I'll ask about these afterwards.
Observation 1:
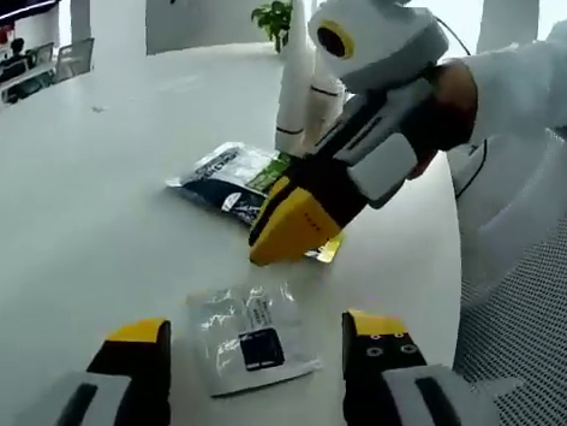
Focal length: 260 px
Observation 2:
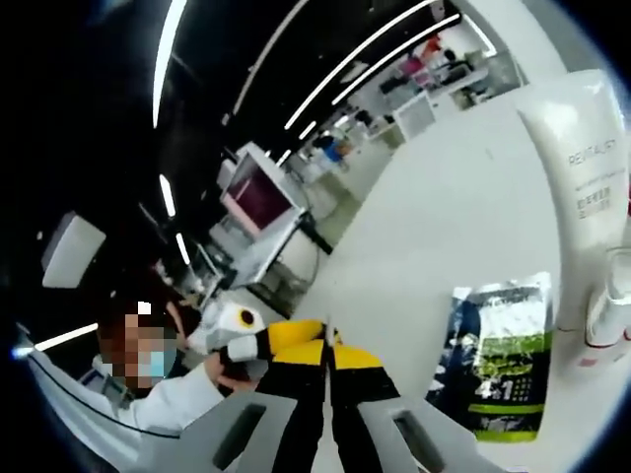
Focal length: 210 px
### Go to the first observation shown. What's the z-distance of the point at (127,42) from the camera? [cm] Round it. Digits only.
193

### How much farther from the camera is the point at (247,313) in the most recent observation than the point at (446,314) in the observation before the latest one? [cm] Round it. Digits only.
10

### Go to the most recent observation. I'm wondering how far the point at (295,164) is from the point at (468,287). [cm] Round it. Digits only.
460

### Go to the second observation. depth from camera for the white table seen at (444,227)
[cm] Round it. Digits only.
31

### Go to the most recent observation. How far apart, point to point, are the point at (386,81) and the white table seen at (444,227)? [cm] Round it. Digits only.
470

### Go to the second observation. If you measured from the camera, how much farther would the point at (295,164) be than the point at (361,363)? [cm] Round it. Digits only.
424

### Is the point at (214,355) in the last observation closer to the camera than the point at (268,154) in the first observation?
yes

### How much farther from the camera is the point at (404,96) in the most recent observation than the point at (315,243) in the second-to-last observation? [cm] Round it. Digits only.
317

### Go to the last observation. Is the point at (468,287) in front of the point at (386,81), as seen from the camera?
yes

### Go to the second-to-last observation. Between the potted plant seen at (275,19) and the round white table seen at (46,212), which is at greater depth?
potted plant

